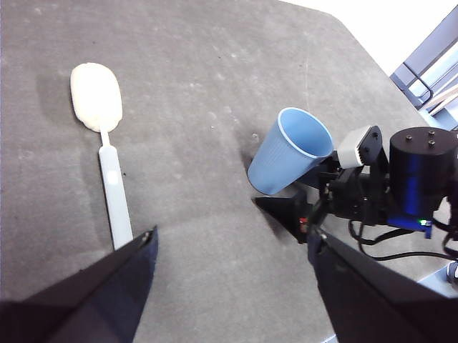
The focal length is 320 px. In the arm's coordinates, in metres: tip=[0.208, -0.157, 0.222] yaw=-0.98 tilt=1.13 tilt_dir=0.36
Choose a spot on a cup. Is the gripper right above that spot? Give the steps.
Cup: at (287, 153)
Going straight down, the gripper lands: below the picture
Offset right in the picture ≈ 0.126 m
Offset up in the picture ≈ 0.206 m
Picture right, in the arm's axes = (cos(yaw), sin(yaw)) = (cos(-0.98), sin(-0.98)) = (0.557, -0.830)
Picture up, in the arm's axes = (-sin(yaw), cos(yaw)) = (0.830, 0.557)
Move = offset right * picture right + offset up * picture up = 0.126 * (0.557, -0.830) + 0.206 * (0.830, 0.557) = (0.241, 0.010) m
Goal = tip + move = (0.208, -0.157) + (0.241, 0.010) = (0.449, -0.147) m
Length of the move = sqrt(0.241^2 + 0.010^2) = 0.241 m
Lined up (within 0.02 m)? 0.241 >= 0.02, so no
